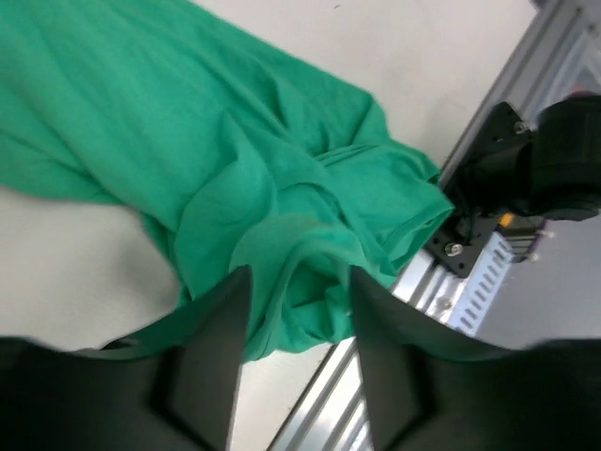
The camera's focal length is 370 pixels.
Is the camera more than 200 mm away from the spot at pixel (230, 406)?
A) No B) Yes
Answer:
A) No
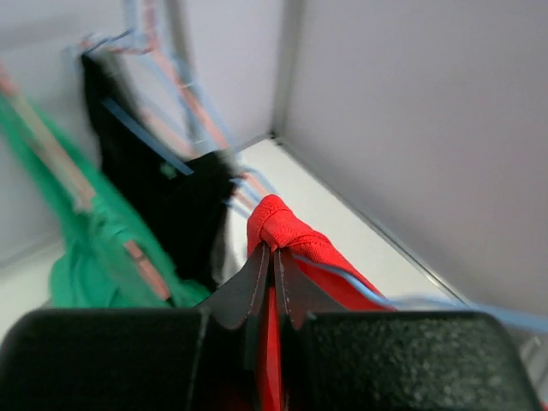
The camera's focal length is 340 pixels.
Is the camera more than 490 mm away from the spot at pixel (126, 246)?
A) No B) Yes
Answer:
A) No
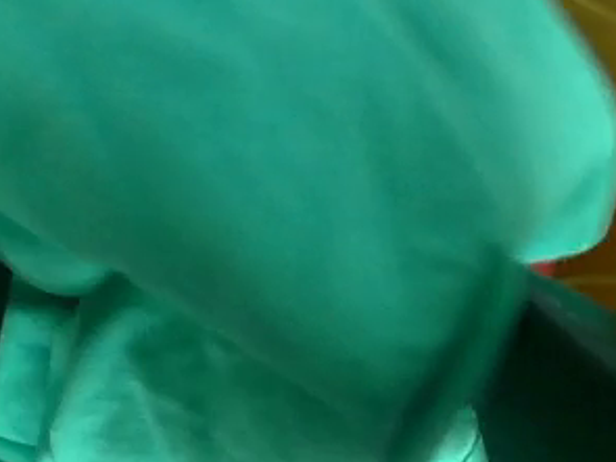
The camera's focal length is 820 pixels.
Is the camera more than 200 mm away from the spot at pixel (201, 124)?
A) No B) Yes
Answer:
A) No
